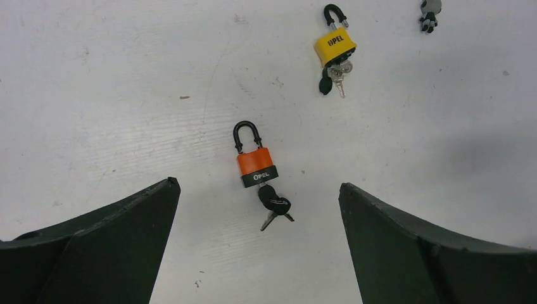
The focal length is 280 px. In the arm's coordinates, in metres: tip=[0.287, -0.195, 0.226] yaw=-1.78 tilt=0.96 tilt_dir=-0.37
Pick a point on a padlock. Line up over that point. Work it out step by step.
Padlock: pixel (258, 168)
Where the gripper would land: (226, 177)
Offset right in the picture ≈ 0.037 m
Offset up in the picture ≈ 0.012 m
Picture right, in the arm's axes = (cos(yaw), sin(yaw)) = (cos(-1.78), sin(-1.78)) = (-0.208, -0.978)
Picture up, in the arm's axes = (-sin(yaw), cos(yaw)) = (0.978, -0.208)
Move = offset right · picture right + offset up · picture up = 0.037 · (-0.208, -0.978) + 0.012 · (0.978, -0.208) = (0.004, -0.039) m
Target = tip + move = (0.287, -0.195) + (0.004, -0.039) = (0.291, -0.234) m
Length of the move = √(0.004² + (-0.039)²) = 0.039 m
Lined up before moving (within 0.02 m)? 0.039 ≥ 0.02, so no
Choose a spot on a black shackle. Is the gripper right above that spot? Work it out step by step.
Black shackle: pixel (245, 123)
Where the gripper would land: (226, 177)
Offset right in the picture ≈ 0.023 m
Offset up in the picture ≈ 0.070 m
Picture right, in the arm's axes = (cos(yaw), sin(yaw)) = (cos(-1.78), sin(-1.78)) = (-0.208, -0.978)
Picture up, in the arm's axes = (-sin(yaw), cos(yaw)) = (0.978, -0.208)
Move = offset right · picture right + offset up · picture up = 0.023 · (-0.208, -0.978) + 0.070 · (0.978, -0.208) = (0.064, -0.037) m
Target = tip + move = (0.287, -0.195) + (0.064, -0.037) = (0.351, -0.232) m
Length of the move = √(0.064² + (-0.037)²) = 0.074 m
Lined up (within 0.02 m)? 0.074 ≥ 0.02, so no
